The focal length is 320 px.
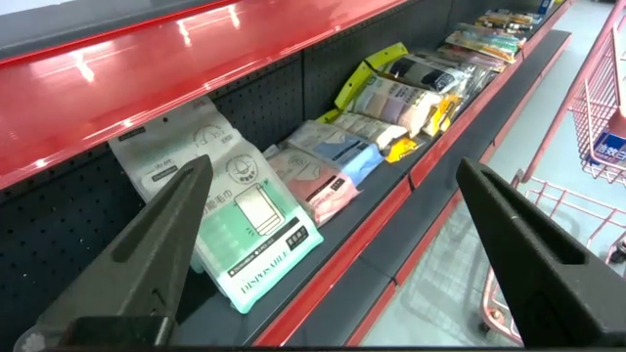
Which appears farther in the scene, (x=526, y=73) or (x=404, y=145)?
(x=526, y=73)

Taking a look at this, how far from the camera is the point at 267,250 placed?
49.4cm

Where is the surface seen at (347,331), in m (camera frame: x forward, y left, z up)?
(0.851, -0.095, -0.396)

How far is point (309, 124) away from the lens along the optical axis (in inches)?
30.24

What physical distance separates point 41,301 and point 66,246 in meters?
0.092

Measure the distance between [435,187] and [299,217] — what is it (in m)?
0.812

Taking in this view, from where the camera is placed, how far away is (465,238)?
3.882ft

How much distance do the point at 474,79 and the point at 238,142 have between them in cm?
75.1

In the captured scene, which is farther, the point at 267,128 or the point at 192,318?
the point at 267,128

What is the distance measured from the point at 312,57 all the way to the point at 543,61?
190.7cm

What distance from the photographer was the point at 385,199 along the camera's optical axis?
0.646 meters

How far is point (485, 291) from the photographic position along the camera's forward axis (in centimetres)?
91.9

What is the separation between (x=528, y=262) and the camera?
3.50 inches

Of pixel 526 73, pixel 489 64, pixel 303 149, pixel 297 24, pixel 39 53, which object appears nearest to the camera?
pixel 39 53

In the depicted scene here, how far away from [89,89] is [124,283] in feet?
0.345

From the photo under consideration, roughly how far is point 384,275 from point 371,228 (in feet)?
1.317

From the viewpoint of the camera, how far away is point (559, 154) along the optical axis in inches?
61.16

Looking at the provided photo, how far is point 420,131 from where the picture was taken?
2.616 ft

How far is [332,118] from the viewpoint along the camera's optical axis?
0.829 metres

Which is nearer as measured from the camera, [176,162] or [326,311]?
[176,162]

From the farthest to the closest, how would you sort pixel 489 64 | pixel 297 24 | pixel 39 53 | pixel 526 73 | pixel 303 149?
pixel 526 73 > pixel 489 64 > pixel 303 149 > pixel 297 24 > pixel 39 53

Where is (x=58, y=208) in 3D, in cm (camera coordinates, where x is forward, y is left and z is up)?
(46.4, 36.5, -3.9)

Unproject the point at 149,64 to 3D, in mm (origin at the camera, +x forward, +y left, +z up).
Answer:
(154, 78, 56)
